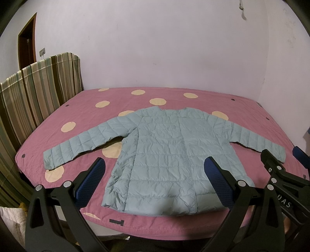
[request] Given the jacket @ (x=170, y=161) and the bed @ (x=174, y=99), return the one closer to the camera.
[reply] jacket
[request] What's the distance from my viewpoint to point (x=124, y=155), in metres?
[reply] 0.401
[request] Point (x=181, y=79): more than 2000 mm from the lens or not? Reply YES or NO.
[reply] NO.
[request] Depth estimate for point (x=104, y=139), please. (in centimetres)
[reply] 46.9
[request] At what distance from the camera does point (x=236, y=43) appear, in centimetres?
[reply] 68.1
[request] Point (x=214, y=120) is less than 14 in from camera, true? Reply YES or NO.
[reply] NO.
